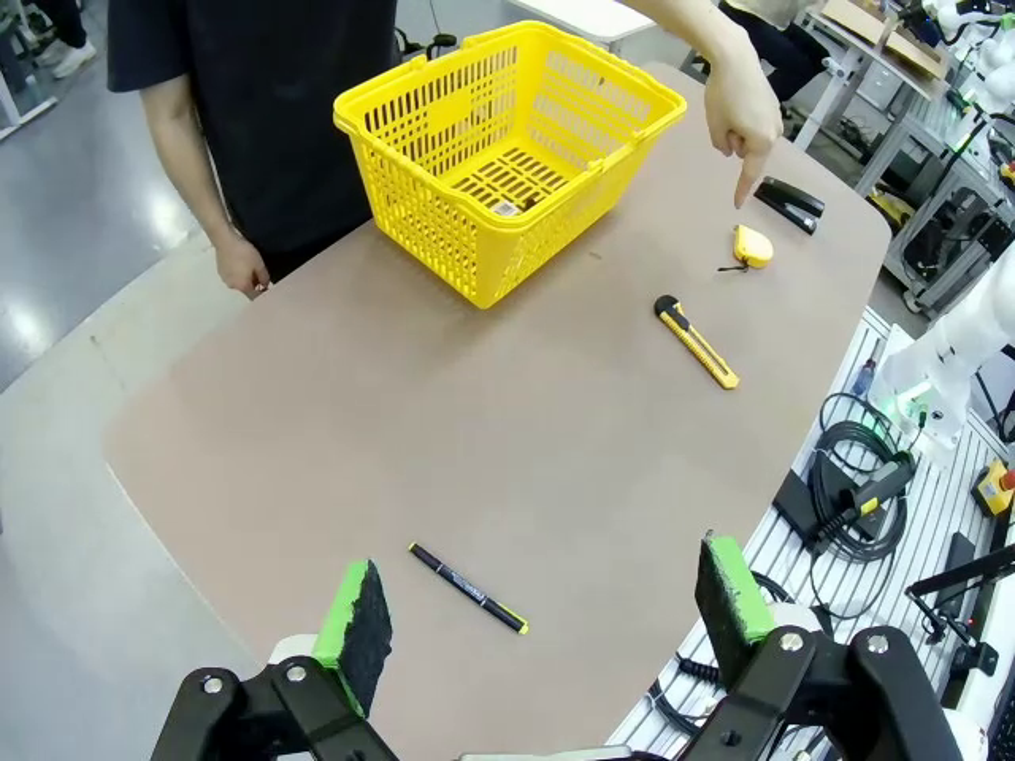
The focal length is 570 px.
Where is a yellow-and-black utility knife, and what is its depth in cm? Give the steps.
Position in the image: (668, 308)
Edges: (659, 297), (730, 389)
Size in the image = √((730 - 659)² + (389 - 297)²) = 116 px
True size ≈ 14.3 cm
Depth = focal length · true size / size in the image = 570 · 14.3 / 116 = 70.3 cm
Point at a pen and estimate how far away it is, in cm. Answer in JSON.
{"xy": [460, 582], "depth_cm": 50.8}
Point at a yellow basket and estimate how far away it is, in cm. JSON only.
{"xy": [495, 146], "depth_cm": 77.9}
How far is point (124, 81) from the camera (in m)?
0.522
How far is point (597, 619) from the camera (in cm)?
51.4
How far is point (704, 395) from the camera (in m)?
0.650
